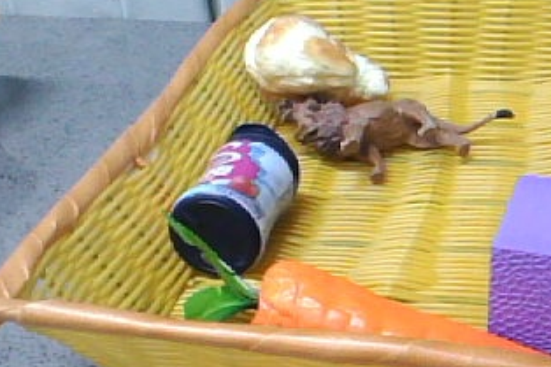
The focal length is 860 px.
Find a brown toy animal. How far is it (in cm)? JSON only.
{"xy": [350, 132], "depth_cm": 49.1}
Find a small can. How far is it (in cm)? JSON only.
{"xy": [244, 188], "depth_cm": 41.0}
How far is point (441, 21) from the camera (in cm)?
59.3
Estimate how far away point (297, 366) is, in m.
0.30
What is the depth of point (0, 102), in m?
0.65
